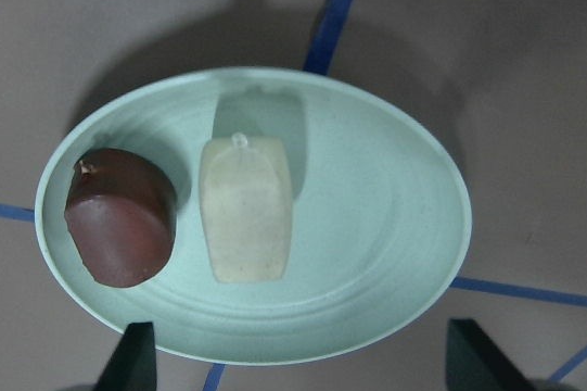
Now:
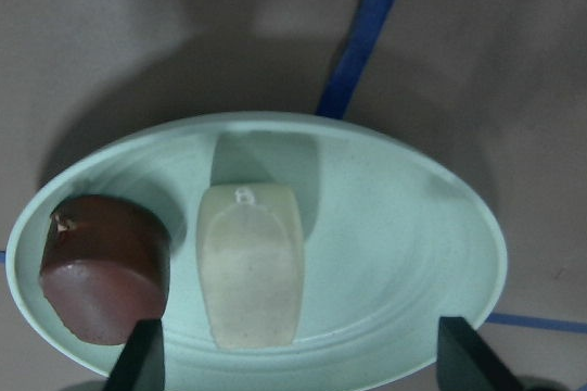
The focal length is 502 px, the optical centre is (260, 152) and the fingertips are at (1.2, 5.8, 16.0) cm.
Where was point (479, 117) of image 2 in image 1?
[440, 81]
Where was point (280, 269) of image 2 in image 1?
[270, 204]
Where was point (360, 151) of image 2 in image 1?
[341, 108]
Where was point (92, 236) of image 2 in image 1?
[110, 178]
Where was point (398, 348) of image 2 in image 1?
[384, 307]
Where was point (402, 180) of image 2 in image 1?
[378, 138]
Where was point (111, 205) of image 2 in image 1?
[127, 156]
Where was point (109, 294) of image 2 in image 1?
[123, 229]
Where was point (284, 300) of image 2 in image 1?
[274, 235]
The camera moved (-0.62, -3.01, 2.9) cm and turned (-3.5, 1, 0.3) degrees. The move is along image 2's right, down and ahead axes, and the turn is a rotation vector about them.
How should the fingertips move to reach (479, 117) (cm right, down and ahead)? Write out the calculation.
Match in image 1: (440, 81)
Lens distortion: small
Corrected for the turn = (440, 81) rotated by (3.5, -1, -0.3) degrees = (432, 49)
Disparity in y = 49 - 117 = -68 px
Pixels from centre = 49 - 152 = -103 px
Depth = (focal length * move down - pixels from centre * move ahead) / disparity = (502 * (-3.01) - (-103) * 2.9) / (-68) = (-1511.02 - (-298.7)) / (-68) = -1212.32 / (-68) = 17.8 cm
Right of the camera = (x - centre x) * depth / focal length = (479 - 260) * 17.8 / 502 = 7.8 cm
Down from the camera = (y - centre y) * depth / focal length = (117 - 152) * 17.8 / 502 = -1.2 cm
From the fingertips = (right, down, depth) - fingertips = (7.8, -1.2, 17.8) - (1.2, 5.8, 16.0) = (6.6, -7.0, 1.8) cm
Between the fingers? no
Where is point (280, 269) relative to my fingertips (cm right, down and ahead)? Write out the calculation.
Match in image 1: (270, 204)
Lens distortion: small
Corrected for the turn = (270, 204) rotated by (3.5, -1, -0.3) degrees = (261, 173)
Disparity in y = 173 - 269 = -96 px
Pixels from centre = 173 - 152 = 21 px
Depth = (focal length * move down - pixels from centre * move ahead) / disparity = (502 * (-3.01) - 21 * 2.9) / (-96) = (-1511.02 - 60.9) / (-96) = -1571.92 / (-96) = 16.4 cm
Right of the camera = (x - centre x) * depth / focal length = (280 - 260) * 16.4 / 502 = 0.7 cm
Down from the camera = (y - centre y) * depth / focal length = (269 - 152) * 16.4 / 502 = 3.8 cm
From the fingertips = (right, down, depth) - fingertips = (0.7, 3.8, 16.4) - (1.2, 5.8, 16.0) = (-0.5, -2.0, 0.4) cm
Between the fingers? no
